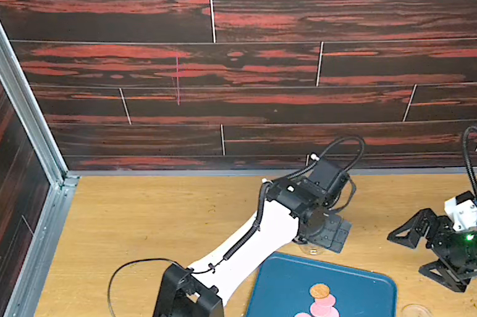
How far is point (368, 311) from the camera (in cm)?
96.9
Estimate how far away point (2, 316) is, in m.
1.00
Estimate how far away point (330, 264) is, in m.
1.04
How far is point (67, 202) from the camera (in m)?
1.19
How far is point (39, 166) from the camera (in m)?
1.20
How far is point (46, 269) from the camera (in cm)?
104.6
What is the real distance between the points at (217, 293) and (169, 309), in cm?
7.8
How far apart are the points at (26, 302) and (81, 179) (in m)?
0.37
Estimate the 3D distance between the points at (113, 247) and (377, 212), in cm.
64.8
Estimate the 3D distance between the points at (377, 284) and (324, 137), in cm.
39.4
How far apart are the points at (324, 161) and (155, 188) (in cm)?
57.4
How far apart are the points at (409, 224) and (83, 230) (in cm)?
77.7
